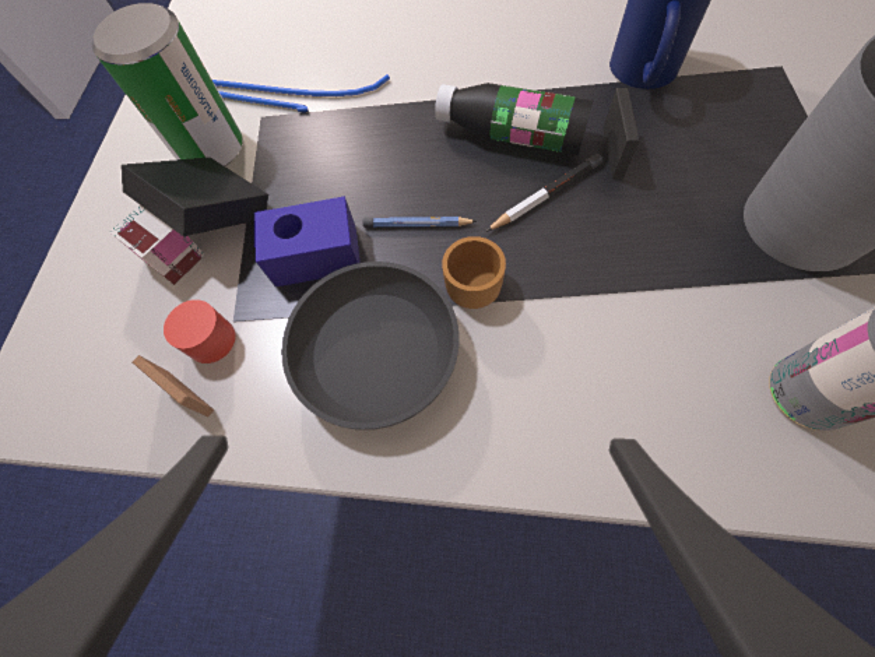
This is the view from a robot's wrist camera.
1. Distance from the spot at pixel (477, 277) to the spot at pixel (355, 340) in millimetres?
108 millimetres
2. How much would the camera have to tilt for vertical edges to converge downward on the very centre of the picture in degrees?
24 deg
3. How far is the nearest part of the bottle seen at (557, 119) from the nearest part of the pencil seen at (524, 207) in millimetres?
7 millimetres
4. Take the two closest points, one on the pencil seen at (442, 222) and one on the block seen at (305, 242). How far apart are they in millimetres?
7 millimetres
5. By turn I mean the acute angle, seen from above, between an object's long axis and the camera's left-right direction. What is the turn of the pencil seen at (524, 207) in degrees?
35 deg
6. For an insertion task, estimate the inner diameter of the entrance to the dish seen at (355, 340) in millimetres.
120 millimetres
